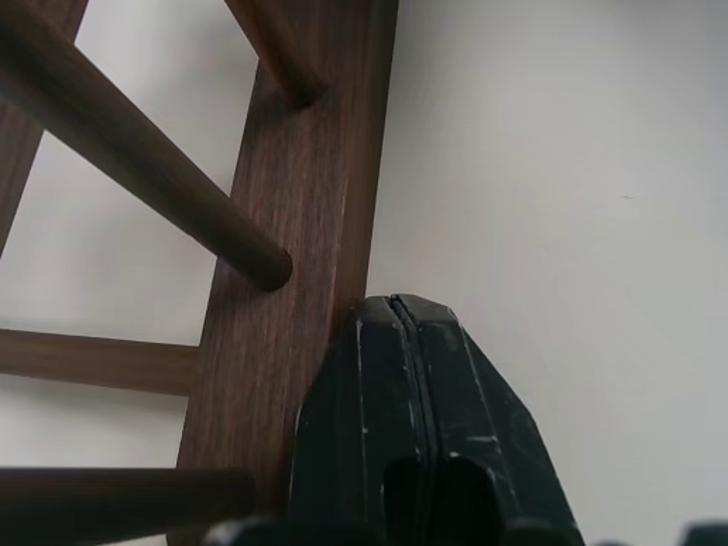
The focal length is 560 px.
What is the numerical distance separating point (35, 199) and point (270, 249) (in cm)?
10.3

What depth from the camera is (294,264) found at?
0.314 ft

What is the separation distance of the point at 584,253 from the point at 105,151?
0.082 meters

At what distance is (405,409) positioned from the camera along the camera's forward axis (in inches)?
2.57

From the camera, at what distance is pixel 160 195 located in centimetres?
6.6

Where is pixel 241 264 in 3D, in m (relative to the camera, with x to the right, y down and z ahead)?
(-0.019, -0.001, 0.085)

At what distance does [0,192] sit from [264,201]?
0.091 m

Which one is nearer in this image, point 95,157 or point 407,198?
point 95,157

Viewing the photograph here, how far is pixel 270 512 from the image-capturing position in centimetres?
8.5

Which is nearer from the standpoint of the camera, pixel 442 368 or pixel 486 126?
pixel 442 368

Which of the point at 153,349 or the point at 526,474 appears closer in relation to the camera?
the point at 526,474

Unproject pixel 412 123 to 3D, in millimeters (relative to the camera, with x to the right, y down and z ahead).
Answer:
(11, -33, 122)

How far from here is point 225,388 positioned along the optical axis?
9.3 centimetres

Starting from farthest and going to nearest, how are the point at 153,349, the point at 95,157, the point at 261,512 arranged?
the point at 153,349 > the point at 261,512 > the point at 95,157

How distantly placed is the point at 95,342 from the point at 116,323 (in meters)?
0.020

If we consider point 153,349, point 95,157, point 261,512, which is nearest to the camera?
point 95,157

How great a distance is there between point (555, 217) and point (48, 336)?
10.8 cm

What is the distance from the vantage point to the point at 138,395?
11.9cm

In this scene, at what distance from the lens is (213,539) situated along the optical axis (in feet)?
0.172

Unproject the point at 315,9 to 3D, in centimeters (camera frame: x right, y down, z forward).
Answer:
(-1.0, -5.5, 11.5)

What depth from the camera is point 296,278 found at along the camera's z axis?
9.5cm

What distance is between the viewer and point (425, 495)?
62mm
